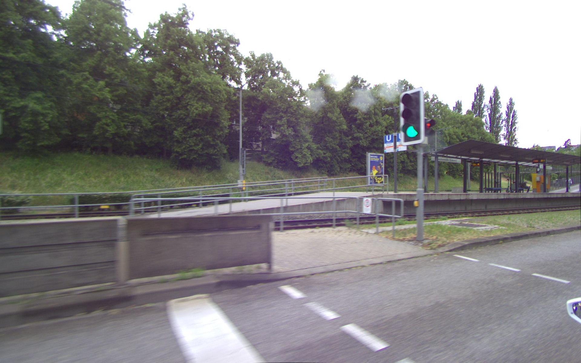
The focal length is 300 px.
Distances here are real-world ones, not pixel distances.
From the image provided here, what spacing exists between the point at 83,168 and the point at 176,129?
326 inches

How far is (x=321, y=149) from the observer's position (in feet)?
134

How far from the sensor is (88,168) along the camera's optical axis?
79.5ft

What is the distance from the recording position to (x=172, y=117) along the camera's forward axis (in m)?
28.8

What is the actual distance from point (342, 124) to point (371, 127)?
19.7 ft

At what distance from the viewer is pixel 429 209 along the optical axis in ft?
57.3

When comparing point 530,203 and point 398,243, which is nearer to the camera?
point 398,243

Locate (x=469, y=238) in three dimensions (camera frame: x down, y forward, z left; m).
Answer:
(1.32, 7.43, -4.42)

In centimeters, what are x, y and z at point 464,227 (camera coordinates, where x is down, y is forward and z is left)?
(124, 868, -501)

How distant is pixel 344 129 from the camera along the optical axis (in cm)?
4495

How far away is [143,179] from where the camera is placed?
25.4 m

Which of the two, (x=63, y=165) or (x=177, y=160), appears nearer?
(x=63, y=165)

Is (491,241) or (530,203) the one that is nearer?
(491,241)

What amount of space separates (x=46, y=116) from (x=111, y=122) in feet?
13.8

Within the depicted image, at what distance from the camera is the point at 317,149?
3906cm

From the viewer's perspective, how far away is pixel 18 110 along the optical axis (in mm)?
21517

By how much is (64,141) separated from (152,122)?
14.1 m

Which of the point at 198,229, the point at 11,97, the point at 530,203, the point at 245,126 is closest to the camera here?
the point at 198,229

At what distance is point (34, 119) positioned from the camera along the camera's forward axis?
22.1 meters

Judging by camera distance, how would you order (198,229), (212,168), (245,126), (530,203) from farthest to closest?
1. (245,126)
2. (212,168)
3. (530,203)
4. (198,229)

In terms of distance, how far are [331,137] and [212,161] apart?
17.9 meters

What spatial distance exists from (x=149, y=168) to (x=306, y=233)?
2423 centimetres

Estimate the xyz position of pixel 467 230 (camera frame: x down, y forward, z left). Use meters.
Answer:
(1.26, 8.39, -4.92)
